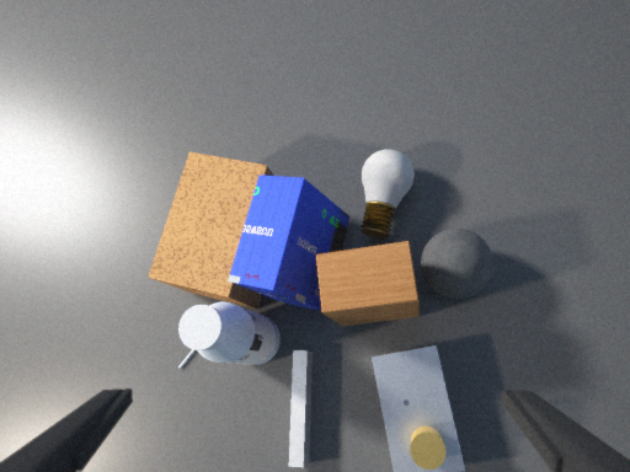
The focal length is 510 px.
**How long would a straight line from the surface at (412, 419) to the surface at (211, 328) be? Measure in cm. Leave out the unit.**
16.9

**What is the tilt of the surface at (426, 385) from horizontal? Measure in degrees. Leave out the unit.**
0

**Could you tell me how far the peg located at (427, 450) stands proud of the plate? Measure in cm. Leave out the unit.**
4.4

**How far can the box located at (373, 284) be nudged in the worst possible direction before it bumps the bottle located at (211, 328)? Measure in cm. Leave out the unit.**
5.7

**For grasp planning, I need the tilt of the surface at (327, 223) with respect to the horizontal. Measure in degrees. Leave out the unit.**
73

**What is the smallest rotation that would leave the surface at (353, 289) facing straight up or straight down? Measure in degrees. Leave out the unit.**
0

